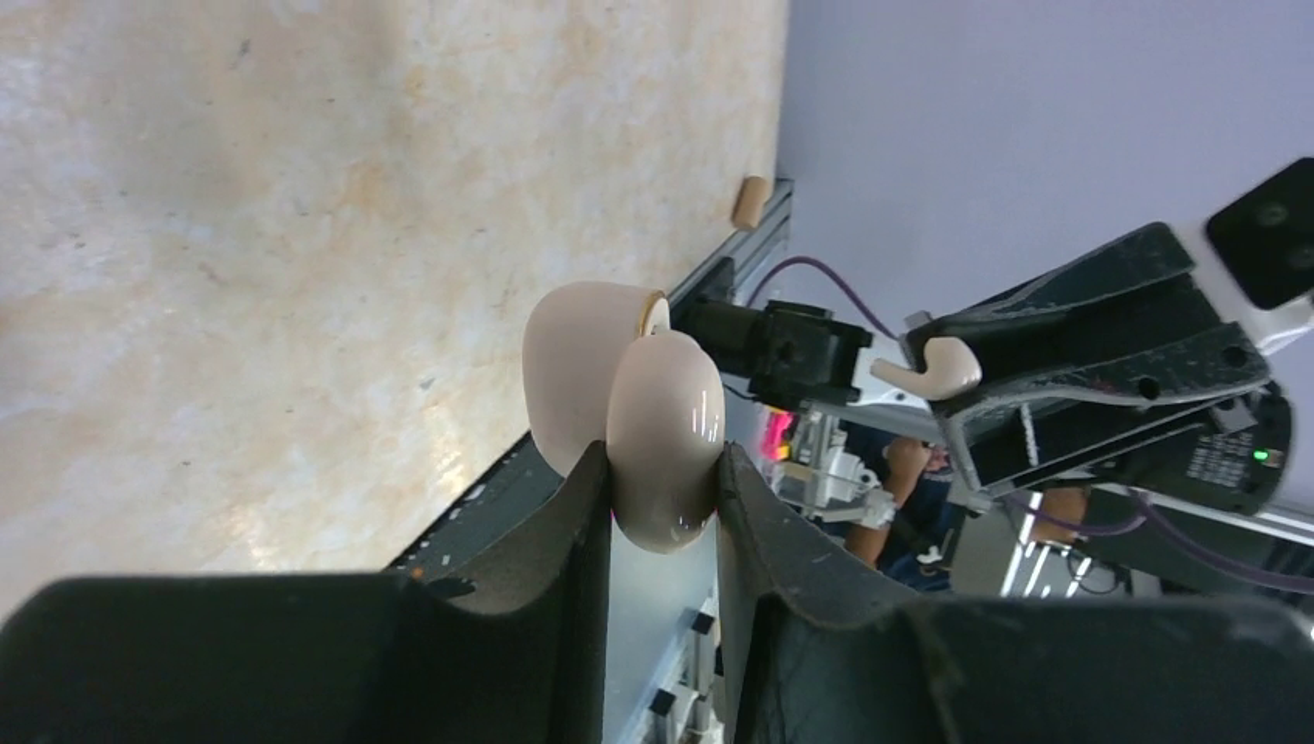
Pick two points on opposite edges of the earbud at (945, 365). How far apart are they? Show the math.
Actual size: about 2.4 cm
Endpoints: (895, 386), (974, 354)
Apparent size = sqrt((974 - 895)^2 + (386 - 354)^2) = 85 px
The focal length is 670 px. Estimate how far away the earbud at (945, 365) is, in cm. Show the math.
Distance from the camera = focal length * actual size / apparent size = 670 * 2.4 / 85 = 18.9 cm
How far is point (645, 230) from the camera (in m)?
0.497
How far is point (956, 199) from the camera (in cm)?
74.2
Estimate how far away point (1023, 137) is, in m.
0.681
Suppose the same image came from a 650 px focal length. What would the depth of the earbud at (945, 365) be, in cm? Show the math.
Distance from the camera = focal length * actual size / apparent size = 650 * 2.4 / 85 = 18.4 cm
